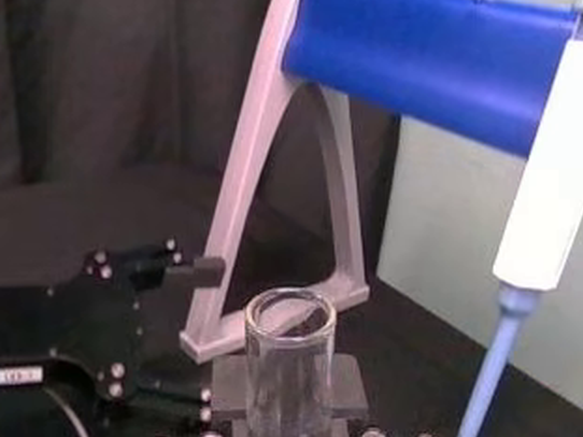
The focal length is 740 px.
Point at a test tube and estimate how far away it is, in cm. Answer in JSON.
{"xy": [277, 406], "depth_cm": 13.7}
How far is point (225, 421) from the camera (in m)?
0.143
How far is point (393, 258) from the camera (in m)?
1.120
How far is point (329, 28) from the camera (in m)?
0.450
